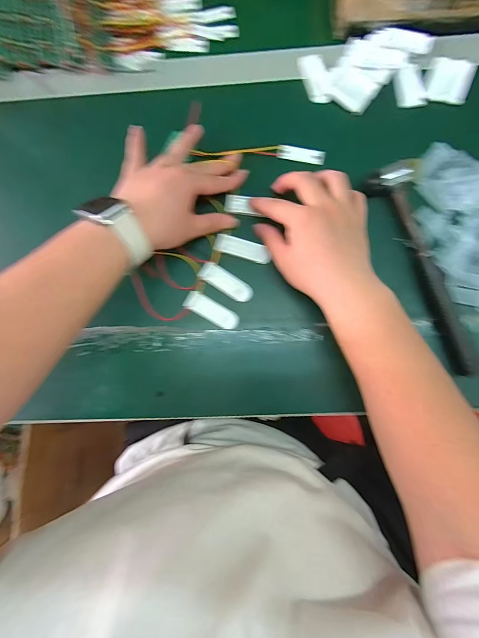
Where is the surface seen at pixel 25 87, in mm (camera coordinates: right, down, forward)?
(-274, -297, 386)

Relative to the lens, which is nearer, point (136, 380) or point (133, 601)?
point (133, 601)

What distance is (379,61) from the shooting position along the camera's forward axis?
354 millimetres

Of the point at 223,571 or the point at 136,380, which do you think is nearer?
the point at 223,571

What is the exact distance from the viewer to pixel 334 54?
358 mm

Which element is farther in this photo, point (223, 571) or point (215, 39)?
point (215, 39)

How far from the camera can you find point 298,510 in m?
0.272

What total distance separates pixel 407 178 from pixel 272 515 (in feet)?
1.178

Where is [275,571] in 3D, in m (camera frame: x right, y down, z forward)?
(0.027, 0.189, 0.225)

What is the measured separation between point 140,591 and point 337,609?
14.9 centimetres

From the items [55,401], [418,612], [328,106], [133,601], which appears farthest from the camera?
[328,106]

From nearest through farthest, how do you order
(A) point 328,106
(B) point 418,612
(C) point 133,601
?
(C) point 133,601
(B) point 418,612
(A) point 328,106

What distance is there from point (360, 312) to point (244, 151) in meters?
0.235

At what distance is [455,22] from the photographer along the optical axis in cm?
34.3

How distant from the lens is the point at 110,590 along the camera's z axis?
0.165m

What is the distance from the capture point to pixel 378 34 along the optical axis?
0.358 meters

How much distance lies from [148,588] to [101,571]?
0.105 feet

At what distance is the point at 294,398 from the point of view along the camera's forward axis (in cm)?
33.6

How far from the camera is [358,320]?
0.863 ft

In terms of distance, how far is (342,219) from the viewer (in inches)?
11.34

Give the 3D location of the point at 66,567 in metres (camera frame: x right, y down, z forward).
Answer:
(-0.106, 0.153, 0.185)

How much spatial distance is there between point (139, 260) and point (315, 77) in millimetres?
307

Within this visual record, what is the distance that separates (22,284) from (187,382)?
0.180m
